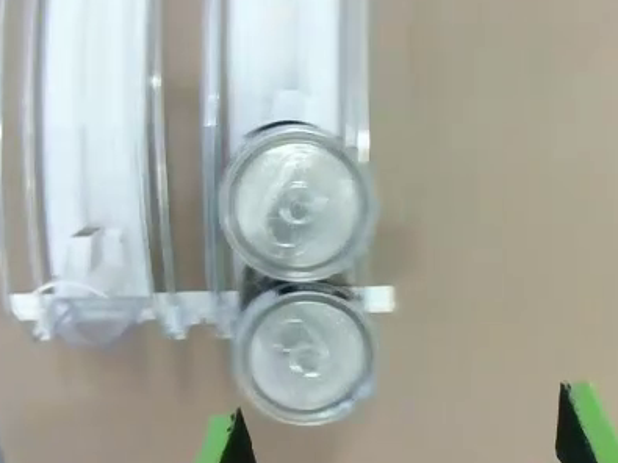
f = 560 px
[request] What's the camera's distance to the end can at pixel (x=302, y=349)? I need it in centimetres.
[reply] 20.8 cm.
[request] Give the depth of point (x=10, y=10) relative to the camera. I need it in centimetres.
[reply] 31.1 cm.
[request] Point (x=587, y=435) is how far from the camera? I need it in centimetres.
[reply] 10.5 cm.
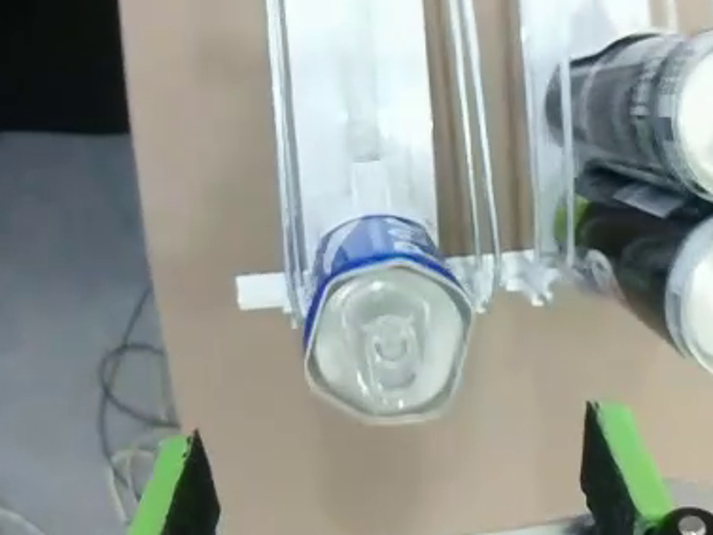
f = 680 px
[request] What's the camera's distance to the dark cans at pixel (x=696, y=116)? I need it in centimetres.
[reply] 18.4 cm.
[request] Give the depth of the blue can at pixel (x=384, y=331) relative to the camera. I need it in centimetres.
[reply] 19.6 cm.
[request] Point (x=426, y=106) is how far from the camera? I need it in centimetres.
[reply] 31.8 cm.
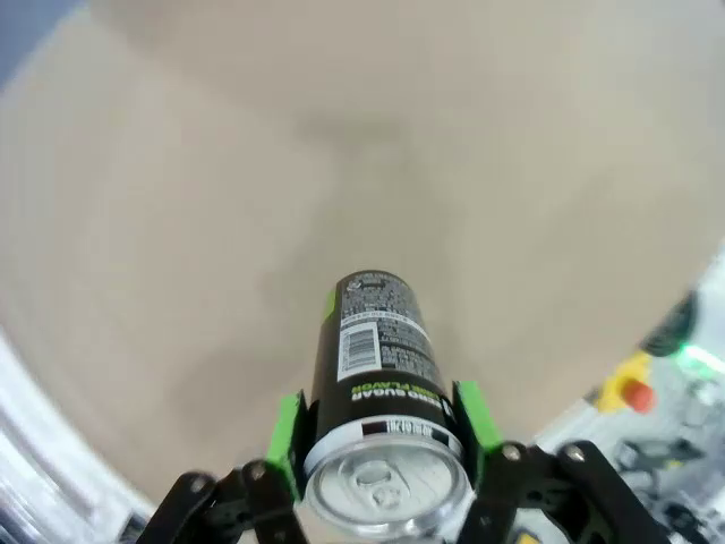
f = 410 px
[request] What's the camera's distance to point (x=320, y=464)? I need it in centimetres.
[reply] 11.0 cm.
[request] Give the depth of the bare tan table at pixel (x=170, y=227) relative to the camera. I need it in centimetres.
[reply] 29.3 cm.
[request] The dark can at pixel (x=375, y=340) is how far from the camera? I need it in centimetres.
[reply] 14.8 cm.
